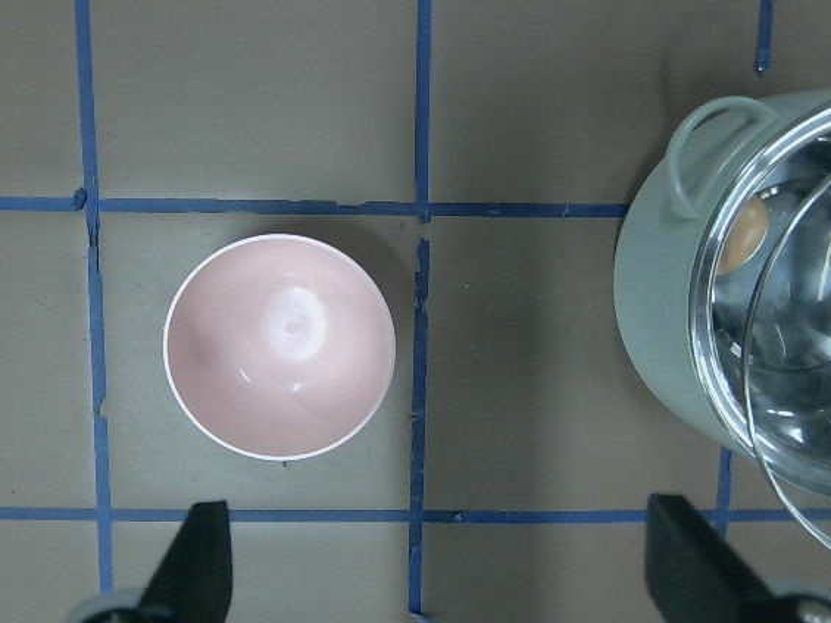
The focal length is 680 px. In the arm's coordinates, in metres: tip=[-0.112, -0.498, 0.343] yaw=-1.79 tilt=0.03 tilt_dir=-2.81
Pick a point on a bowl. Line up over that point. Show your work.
Bowl: pixel (280, 337)
Where the gripper would land: (391, 291)
Error right in the image ≈ -0.082 m
Error up in the image ≈ -0.032 m
Image right, in the arm's axes = (cos(yaw), sin(yaw)) = (cos(-1.79), sin(-1.79)) = (-0.217, -0.976)
Image up, in the arm's axes = (-sin(yaw), cos(yaw)) = (0.976, -0.217)
Move = error right · image right + error up · image up = -0.082 · (-0.217, -0.976) + (-0.032) · (0.976, -0.217) = (-0.013, 0.087) m
Target = tip + move = (-0.112, -0.498) + (-0.013, 0.087) = (-0.125, -0.411) m
Length of the move = √((-0.013)² + 0.087²) = 0.088 m
Lined up to begin with (within 0.02 m)? 0.088 ≥ 0.02, so no
